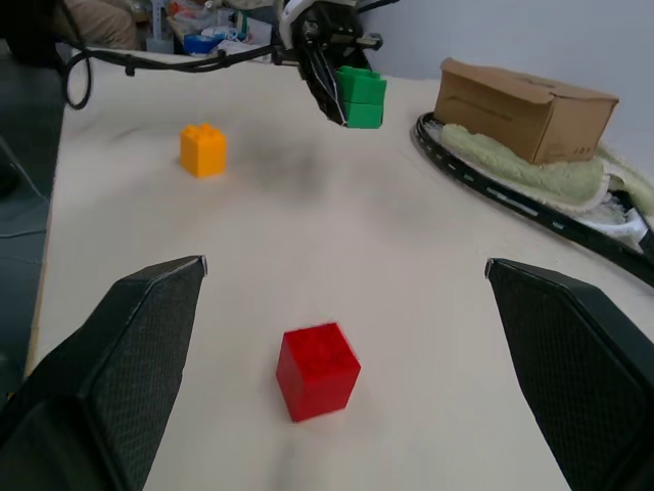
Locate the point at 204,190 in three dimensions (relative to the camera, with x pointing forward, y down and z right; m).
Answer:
(0.352, -0.047, -0.103)

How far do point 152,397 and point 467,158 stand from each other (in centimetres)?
48.1

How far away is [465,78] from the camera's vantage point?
56.2cm

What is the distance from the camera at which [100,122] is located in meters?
0.413

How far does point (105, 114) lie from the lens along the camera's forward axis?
1.411 ft

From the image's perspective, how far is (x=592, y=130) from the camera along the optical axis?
1.716ft

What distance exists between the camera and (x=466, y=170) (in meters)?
0.470

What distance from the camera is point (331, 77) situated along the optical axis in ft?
1.015

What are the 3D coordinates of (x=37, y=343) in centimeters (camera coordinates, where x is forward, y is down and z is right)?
(20.5, 5.1, -14.7)

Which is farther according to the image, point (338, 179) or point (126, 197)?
point (338, 179)

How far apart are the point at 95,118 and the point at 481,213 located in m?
0.418

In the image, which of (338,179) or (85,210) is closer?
(85,210)

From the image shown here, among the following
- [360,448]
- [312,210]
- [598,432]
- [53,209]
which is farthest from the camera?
[312,210]

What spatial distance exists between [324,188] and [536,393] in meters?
0.332

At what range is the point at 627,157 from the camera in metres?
0.623

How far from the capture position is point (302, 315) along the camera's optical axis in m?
0.252

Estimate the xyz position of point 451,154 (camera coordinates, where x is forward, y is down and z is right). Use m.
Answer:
(0.492, -0.110, 0.157)

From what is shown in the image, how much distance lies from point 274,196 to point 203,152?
0.240ft

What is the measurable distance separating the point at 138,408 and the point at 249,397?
5.80 inches

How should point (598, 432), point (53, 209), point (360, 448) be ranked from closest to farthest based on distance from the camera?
point (598, 432) < point (360, 448) < point (53, 209)

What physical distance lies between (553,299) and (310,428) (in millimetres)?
153

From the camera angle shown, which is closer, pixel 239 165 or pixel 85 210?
pixel 85 210

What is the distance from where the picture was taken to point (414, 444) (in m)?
0.197
